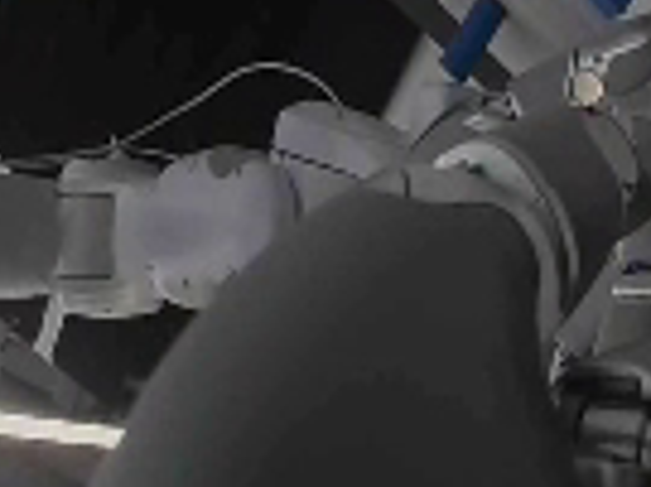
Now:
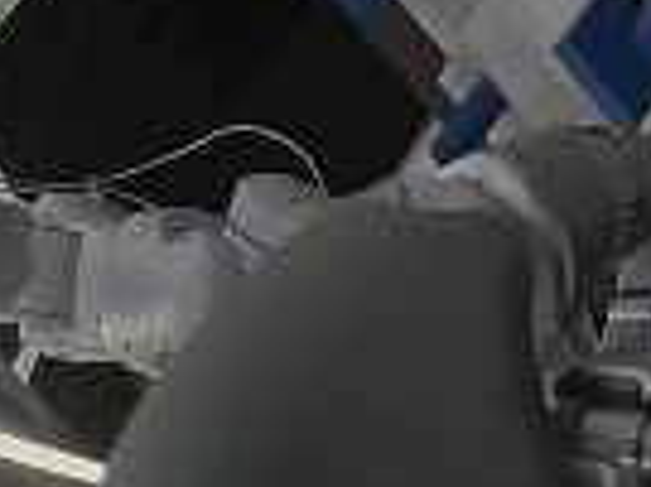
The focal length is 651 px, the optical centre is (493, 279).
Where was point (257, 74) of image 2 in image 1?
[246, 20]
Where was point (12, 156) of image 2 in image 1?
[12, 141]
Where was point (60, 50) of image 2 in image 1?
[48, 29]
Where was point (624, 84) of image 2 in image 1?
out of view
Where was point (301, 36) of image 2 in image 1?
out of view
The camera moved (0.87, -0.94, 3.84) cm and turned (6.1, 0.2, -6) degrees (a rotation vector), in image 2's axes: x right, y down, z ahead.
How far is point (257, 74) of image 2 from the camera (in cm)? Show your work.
Same point in image 1: (246, 20)
Lens distortion: too large to triangulate
Depth by eye ~ 144.0 cm
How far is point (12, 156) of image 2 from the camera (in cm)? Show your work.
Same point in image 1: (12, 141)
Lens distortion: too large to triangulate
Depth by eye ~ 128.3 cm
